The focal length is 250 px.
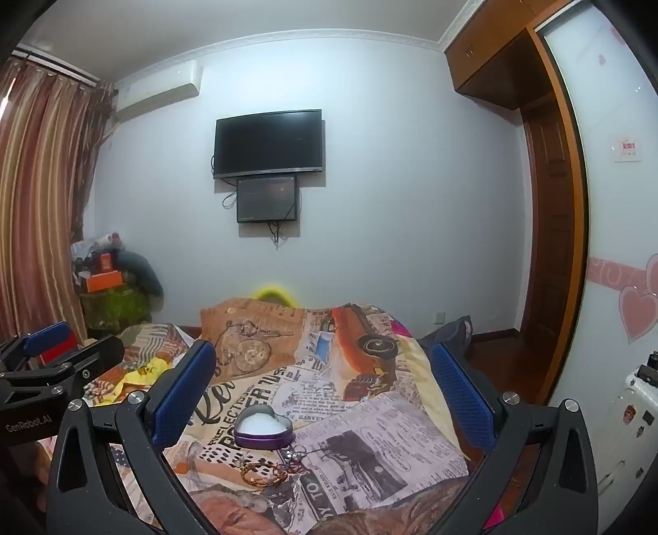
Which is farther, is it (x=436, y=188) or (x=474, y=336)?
(x=474, y=336)

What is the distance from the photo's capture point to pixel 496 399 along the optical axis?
0.064 metres

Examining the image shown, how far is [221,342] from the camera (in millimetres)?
794

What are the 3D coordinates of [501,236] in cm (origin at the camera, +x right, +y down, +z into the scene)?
(143.0, -28.6, 163.0)

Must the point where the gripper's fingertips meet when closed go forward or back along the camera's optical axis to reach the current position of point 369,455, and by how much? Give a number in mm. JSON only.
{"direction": "forward", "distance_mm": 182}

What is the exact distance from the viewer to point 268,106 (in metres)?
1.482

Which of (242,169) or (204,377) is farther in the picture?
(242,169)

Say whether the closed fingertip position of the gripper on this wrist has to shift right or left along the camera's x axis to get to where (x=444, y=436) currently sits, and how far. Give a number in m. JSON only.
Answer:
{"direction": "right", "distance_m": 0.211}

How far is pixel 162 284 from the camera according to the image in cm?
169.4

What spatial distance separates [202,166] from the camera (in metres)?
1.556

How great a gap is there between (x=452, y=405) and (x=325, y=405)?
17.42 inches

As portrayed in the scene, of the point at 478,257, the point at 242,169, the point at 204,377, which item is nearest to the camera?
the point at 204,377

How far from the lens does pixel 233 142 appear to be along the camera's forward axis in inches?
57.25

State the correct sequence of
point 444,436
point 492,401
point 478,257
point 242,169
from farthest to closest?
point 478,257, point 242,169, point 444,436, point 492,401

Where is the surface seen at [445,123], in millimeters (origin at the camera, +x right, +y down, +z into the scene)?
(929, -1105, 1486)

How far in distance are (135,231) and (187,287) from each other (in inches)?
26.06

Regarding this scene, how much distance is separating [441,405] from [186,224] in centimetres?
181.4

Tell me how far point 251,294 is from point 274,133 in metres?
1.100

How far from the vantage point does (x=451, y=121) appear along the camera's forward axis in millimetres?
1480

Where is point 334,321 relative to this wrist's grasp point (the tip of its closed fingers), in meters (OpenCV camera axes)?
(0.057, 0.161, 0.883)

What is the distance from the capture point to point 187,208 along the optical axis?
160.4cm

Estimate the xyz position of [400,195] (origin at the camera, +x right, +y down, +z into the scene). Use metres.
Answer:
(0.535, -0.512, 1.593)

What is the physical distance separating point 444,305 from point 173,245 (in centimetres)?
206.1

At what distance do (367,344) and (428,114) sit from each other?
1657 millimetres

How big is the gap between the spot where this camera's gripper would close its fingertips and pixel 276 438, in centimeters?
32.1

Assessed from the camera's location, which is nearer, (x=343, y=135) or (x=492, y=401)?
(x=492, y=401)

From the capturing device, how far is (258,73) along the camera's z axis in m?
1.425
